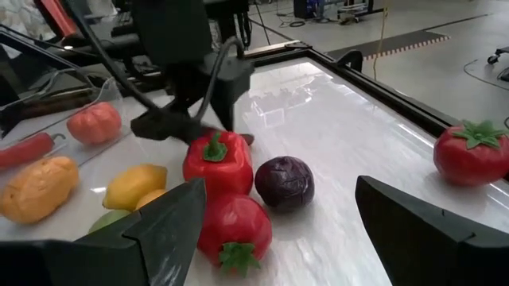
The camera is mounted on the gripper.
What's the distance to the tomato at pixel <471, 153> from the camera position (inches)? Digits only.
9.9

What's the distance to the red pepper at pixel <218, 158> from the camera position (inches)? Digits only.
10.6

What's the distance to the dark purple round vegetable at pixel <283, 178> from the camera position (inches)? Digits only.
10.3

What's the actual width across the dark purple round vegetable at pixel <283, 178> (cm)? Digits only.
6.1

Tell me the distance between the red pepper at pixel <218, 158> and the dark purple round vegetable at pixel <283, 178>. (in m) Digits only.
0.070

